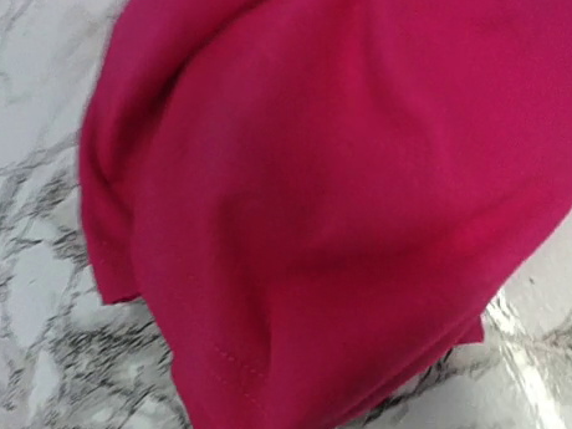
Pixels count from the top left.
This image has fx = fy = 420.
depth at the spot at pixel column 37, row 302 (cm): 16.7
the spot at pixel column 199, row 73 distance from lens (cm): 13.0
farther of the spot at pixel column 83, row 190 and the spot at pixel column 210, row 113: spot at pixel column 83, row 190
